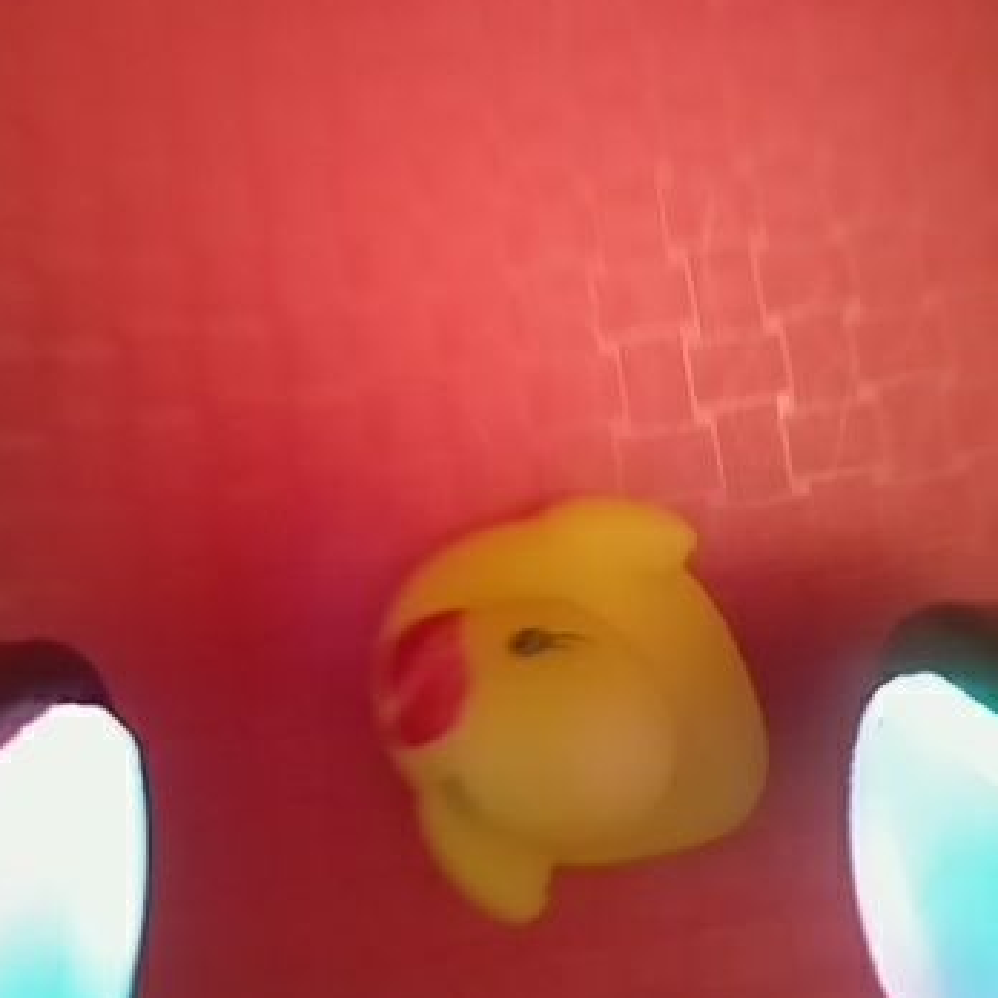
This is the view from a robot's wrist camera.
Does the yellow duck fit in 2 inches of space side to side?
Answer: yes
